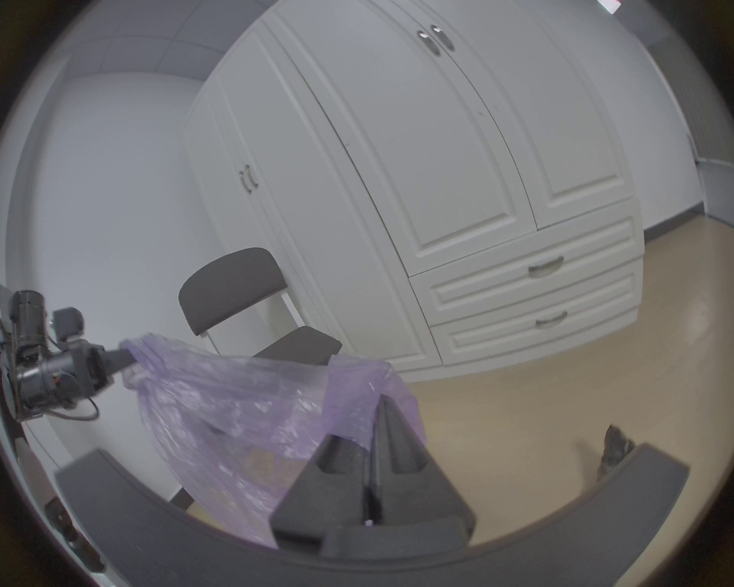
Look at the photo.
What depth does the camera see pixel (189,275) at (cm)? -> Pixel (189,275) sits about 77.6 cm away.
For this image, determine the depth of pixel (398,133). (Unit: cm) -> Its depth is about 44.2 cm.
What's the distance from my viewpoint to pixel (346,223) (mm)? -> Close to 602 mm.
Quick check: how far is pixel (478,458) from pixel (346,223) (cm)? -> Just about 78.1 cm.
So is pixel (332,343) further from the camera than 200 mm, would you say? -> yes
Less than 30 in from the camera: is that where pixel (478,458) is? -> yes
